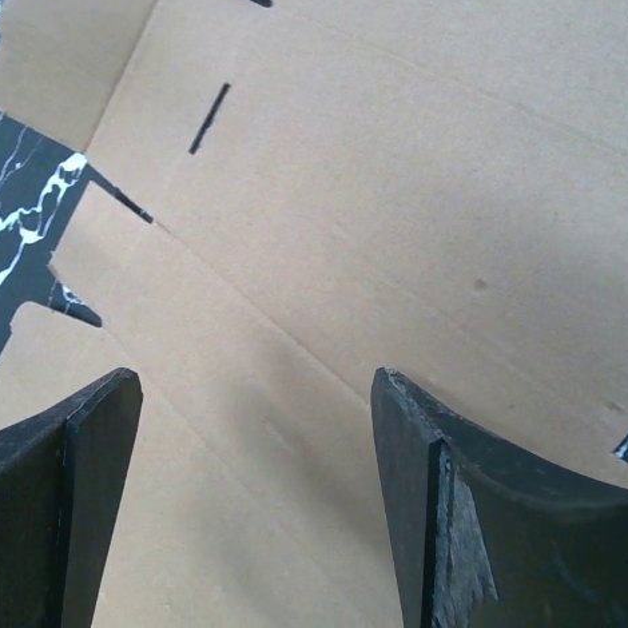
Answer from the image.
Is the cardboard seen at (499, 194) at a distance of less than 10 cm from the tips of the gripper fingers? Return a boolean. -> true
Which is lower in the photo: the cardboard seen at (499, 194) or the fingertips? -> the fingertips
